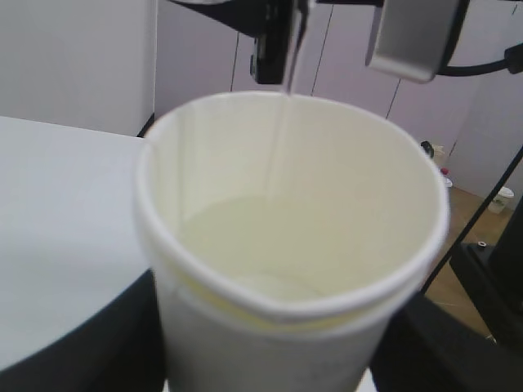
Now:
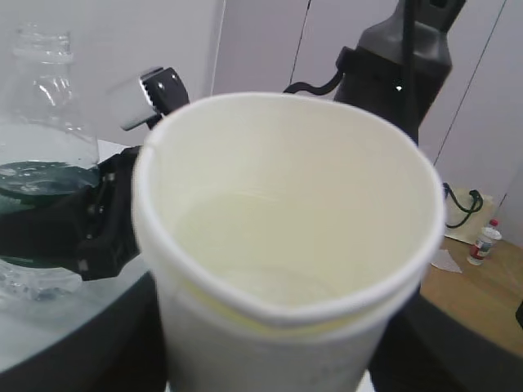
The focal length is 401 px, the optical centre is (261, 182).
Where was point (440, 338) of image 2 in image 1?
on the gripper
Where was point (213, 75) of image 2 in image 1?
[155, 40]
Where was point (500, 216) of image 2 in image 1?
[450, 164]
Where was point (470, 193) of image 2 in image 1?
[421, 144]
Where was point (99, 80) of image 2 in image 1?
[17, 51]
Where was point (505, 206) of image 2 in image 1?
[455, 154]
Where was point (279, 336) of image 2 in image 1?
moved
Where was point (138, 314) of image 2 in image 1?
on the gripper
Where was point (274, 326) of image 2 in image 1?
moved
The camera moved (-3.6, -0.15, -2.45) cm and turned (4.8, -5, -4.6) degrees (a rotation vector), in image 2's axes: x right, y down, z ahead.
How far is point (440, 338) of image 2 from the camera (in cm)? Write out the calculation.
Same point in image 1: it moves with the camera, so can't triangulate
Estimated depth ≈ 7.7 cm
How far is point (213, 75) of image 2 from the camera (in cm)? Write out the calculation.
Same point in image 1: (155, 40)
Lens distortion: small
Without the rotation = (155, 40) rotated by (-4.8, 5, 4.6) degrees = (204, 73)
Disparity in x = 204 - 213 = -9 px, too small to triangulate
Estimated depth ≈ 189.4 cm
